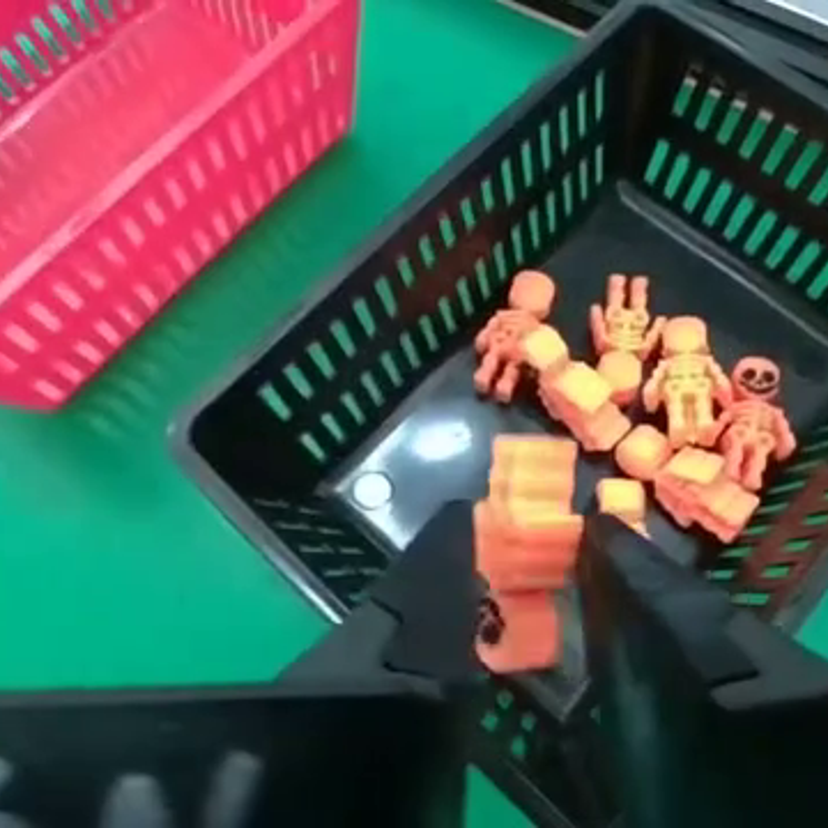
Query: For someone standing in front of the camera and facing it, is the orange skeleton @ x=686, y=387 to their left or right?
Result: left
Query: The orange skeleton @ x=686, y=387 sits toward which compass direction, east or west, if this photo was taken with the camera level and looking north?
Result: east
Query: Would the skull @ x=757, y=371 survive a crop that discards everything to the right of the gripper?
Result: no
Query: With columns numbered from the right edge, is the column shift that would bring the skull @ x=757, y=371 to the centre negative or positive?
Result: positive
